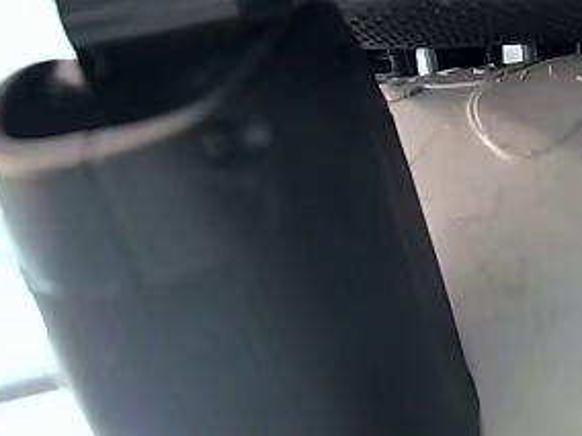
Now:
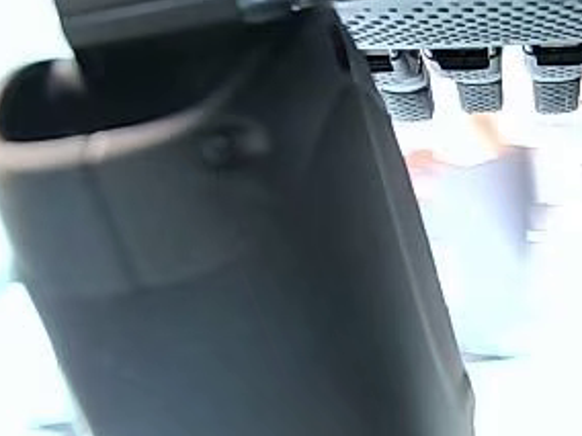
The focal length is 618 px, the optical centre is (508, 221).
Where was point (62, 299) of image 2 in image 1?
on the gripper
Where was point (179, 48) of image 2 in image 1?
on the gripper
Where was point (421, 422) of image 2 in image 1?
on the gripper
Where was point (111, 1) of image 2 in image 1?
on the gripper
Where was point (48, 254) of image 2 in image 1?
on the gripper
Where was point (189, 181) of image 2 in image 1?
on the gripper
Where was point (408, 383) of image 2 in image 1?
on the gripper
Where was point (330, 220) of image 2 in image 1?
on the gripper
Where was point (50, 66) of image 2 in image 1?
on the gripper
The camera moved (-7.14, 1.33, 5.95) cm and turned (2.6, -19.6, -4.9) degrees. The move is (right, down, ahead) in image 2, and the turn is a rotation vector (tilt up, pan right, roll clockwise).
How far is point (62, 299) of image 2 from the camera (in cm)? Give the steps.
Match in image 1: it moves with the camera, so can't triangulate
Depth by eye ~ 4.9 cm
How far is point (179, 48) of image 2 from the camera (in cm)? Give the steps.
Match in image 1: it moves with the camera, so can't triangulate
Depth by eye ~ 5.0 cm
